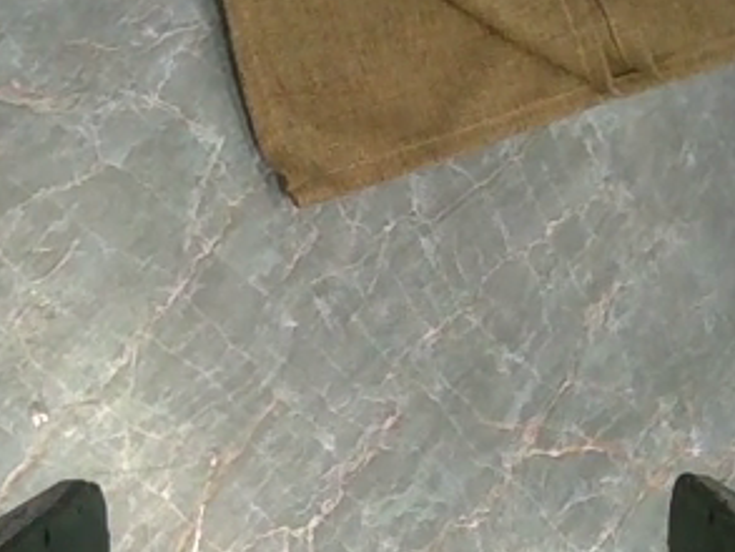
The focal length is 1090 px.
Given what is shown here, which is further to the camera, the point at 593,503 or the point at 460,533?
the point at 593,503

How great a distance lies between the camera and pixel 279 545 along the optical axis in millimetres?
345

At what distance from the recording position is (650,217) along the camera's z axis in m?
0.446

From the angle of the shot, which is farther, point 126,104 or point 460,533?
point 460,533

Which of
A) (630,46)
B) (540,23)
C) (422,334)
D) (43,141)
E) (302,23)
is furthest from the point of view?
(630,46)

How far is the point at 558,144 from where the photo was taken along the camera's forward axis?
1.365 feet

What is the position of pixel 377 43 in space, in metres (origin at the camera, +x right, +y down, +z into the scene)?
(0.003, -0.076, 0.367)

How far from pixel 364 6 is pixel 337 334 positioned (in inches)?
4.26

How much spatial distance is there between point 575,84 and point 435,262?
9.4cm

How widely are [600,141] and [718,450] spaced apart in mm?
149

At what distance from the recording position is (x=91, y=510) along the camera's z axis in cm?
14.1

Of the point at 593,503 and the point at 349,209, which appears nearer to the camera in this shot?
the point at 349,209

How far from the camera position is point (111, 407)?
0.314 meters

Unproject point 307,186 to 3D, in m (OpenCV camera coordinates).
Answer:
(-0.019, -0.028, 0.352)

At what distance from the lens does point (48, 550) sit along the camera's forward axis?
0.399 feet

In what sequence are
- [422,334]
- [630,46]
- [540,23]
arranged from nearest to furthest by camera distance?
[422,334]
[540,23]
[630,46]

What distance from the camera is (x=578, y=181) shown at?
1.384ft

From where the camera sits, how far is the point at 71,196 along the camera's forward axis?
30.9 cm

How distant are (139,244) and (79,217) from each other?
1.9 cm

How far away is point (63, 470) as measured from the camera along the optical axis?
1.003ft

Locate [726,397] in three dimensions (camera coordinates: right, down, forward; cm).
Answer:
(15.9, 5.4, 47.2)

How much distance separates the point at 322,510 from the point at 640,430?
155 millimetres
